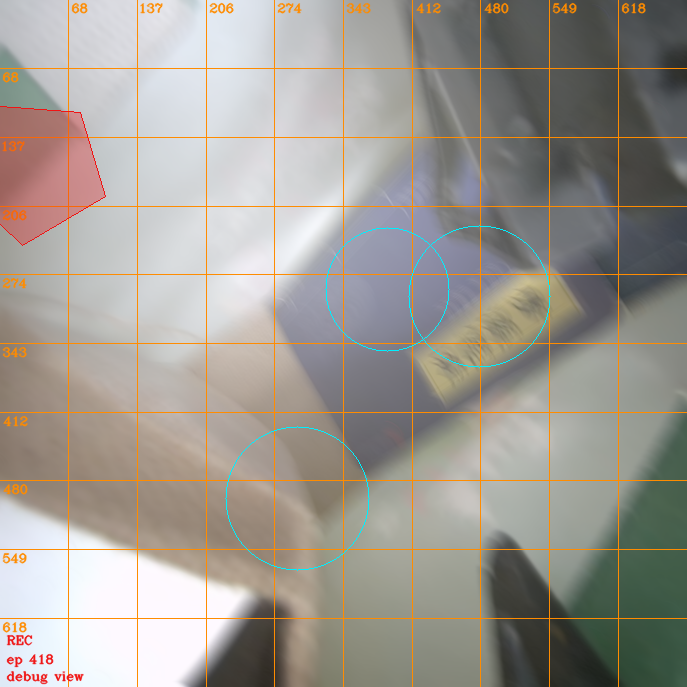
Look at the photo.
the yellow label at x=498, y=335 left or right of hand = right
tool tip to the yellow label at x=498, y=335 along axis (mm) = 146
